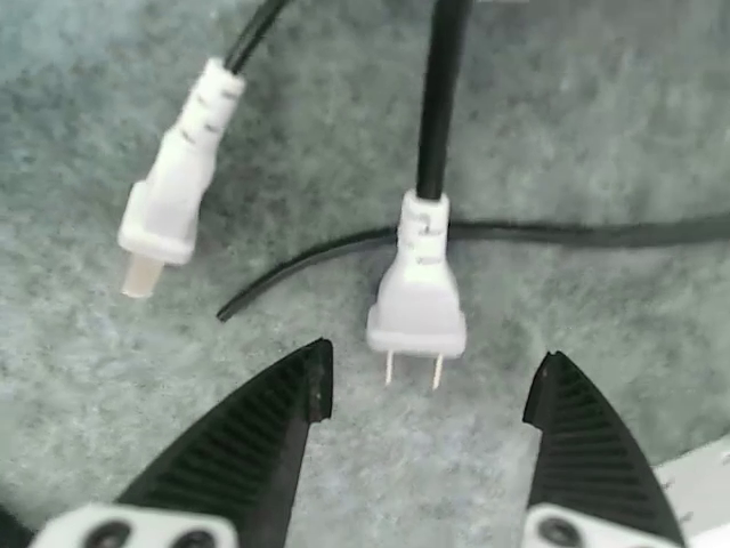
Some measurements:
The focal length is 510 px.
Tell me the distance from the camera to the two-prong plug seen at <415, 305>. Maybe 0.122m.
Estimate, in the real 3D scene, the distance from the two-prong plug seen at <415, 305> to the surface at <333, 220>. Just about 0.029m.
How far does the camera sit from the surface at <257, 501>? Roughly 0.085m from the viewpoint.
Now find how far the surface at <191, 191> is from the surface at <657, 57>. 0.101m
